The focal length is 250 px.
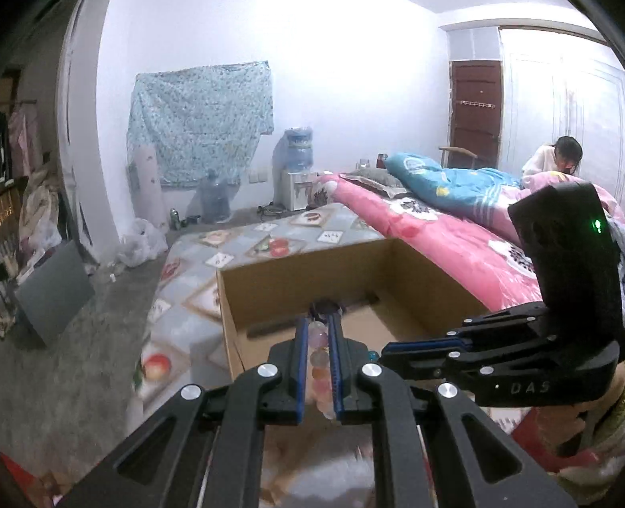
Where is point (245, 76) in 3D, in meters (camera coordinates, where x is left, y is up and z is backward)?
(0.589, 1.562, -1.684)

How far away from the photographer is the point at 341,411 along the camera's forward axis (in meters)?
0.07

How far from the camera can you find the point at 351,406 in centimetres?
6.9

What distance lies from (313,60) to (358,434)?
8.478 ft

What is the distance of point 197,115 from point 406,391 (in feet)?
7.53

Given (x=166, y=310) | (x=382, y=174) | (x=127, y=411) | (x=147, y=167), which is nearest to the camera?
(x=127, y=411)

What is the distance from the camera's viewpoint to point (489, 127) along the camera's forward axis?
6.557 feet

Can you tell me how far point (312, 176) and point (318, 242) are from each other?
1.63 metres

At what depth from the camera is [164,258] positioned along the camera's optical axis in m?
1.55

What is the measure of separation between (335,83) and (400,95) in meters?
0.81

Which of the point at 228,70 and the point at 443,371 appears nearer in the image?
the point at 443,371

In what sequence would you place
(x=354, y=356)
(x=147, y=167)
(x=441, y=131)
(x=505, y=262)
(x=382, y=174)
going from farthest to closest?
1. (x=441, y=131)
2. (x=147, y=167)
3. (x=382, y=174)
4. (x=505, y=262)
5. (x=354, y=356)

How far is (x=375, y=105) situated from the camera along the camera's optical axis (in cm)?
218.5

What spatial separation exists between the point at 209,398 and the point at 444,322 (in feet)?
1.17

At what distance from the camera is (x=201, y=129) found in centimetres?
177.8

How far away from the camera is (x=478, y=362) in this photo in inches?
3.62

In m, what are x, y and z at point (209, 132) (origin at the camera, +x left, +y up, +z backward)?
(0.898, 1.068, -1.821)

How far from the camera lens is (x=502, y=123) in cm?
182.3

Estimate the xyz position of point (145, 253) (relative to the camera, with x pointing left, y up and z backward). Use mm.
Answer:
(1198, 19, -1472)

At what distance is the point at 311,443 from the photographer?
0.22 metres

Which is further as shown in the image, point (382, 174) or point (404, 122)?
point (404, 122)

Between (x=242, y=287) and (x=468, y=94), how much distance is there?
132.44 inches

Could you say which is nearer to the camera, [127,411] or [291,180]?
[127,411]
